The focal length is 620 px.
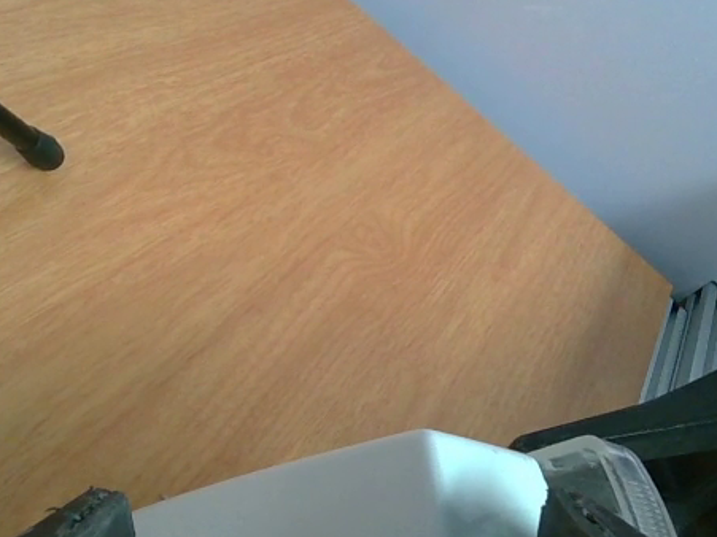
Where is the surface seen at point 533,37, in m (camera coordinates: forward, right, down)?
(0.597, 0.162, -0.214)

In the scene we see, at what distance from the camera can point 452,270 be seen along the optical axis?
0.456 metres

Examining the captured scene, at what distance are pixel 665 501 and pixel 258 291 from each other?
0.794 feet

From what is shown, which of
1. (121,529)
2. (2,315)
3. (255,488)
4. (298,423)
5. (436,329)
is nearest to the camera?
(121,529)

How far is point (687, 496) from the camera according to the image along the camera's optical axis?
16.8 centimetres

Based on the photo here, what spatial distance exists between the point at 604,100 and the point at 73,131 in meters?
0.462

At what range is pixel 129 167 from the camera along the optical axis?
0.368 meters

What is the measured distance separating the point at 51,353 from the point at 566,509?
10.22 inches

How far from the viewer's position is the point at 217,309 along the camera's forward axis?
0.338 metres

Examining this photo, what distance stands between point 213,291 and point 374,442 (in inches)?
9.89

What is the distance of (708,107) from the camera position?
55.4cm

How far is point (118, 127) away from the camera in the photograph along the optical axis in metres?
0.382

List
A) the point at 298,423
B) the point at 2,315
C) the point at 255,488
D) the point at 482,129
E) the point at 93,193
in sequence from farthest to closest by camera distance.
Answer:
the point at 482,129
the point at 93,193
the point at 298,423
the point at 2,315
the point at 255,488

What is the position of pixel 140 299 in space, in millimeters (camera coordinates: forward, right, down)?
(319, -114, 16)

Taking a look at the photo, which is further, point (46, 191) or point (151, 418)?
point (46, 191)

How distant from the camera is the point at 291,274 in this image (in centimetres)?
38.0

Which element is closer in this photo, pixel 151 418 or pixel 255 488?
pixel 255 488

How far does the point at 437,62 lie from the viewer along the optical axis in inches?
25.58

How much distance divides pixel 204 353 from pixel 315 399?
6.5cm

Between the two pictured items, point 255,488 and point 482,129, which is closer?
point 255,488

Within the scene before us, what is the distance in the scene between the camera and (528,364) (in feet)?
1.430

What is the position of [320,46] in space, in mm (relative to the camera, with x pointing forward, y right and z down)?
(553, -34, -193)

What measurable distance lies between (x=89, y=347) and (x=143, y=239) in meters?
0.076
